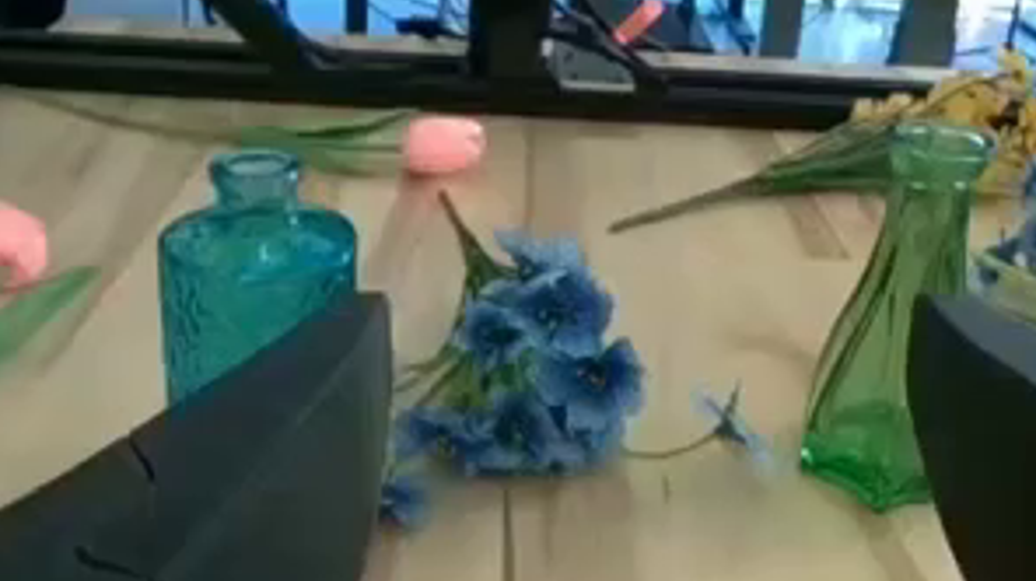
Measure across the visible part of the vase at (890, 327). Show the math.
Physical size ≈ 13.3 cm
Endpoints: (860, 499), (927, 123)
Apparent size = √((927 − 860)² + (499 − 123)²) = 382 px
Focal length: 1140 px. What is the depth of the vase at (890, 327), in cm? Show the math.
Distance = focal length × physical size ÷ apparent size = 1140 × 13.3 ÷ 382 = 39.7 cm
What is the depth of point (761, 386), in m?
0.46
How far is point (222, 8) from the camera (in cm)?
72.7
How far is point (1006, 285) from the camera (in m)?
0.54
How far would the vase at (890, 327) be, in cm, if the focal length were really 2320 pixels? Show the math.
Distance = focal length × physical size ÷ apparent size = 2320 × 13.3 ÷ 382 = 80.8 cm
